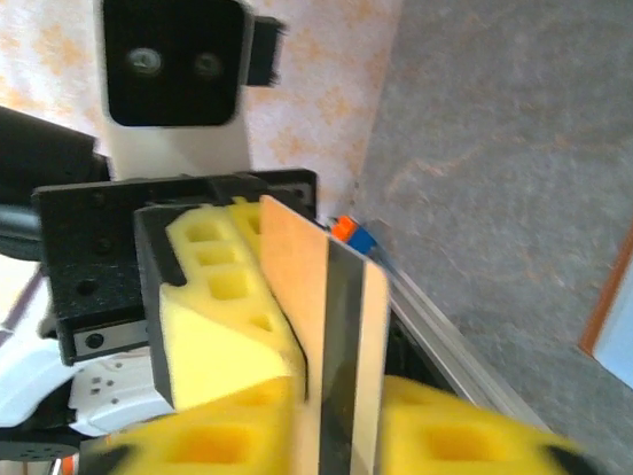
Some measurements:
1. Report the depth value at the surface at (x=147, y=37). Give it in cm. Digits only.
13.0
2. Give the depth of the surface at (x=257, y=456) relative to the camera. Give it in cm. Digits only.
6.2
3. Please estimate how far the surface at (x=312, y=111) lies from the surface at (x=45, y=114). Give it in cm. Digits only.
35.8
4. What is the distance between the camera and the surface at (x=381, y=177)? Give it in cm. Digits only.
58.7
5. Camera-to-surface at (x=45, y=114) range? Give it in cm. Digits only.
58.8
